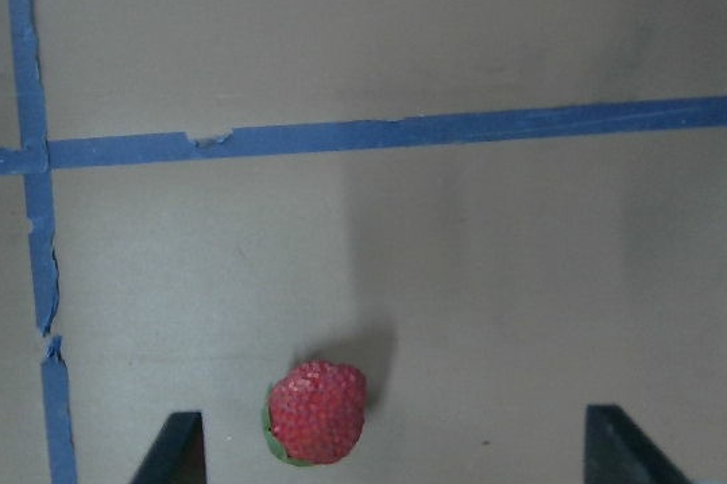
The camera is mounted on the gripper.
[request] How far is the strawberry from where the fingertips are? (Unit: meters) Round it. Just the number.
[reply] 0.04
